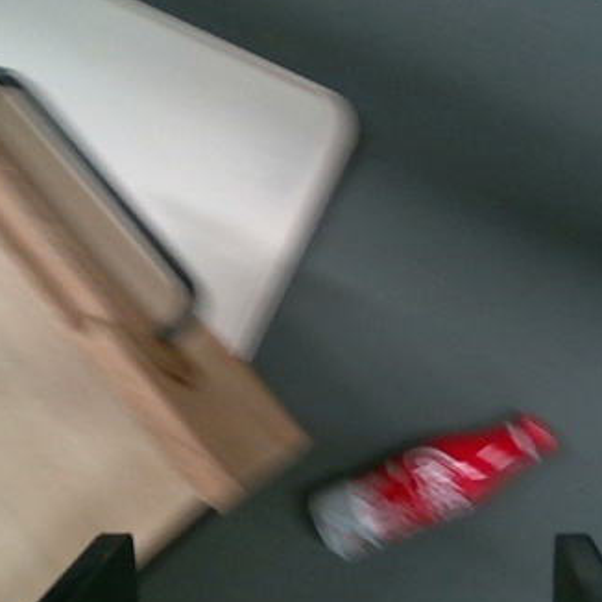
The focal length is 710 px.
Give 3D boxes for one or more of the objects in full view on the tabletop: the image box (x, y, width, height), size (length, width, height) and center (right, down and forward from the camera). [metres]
red bottle: [308, 414, 250, 146]; [0.192, 0.061, 0.049]; [0.106, 0.139, 0.553] m

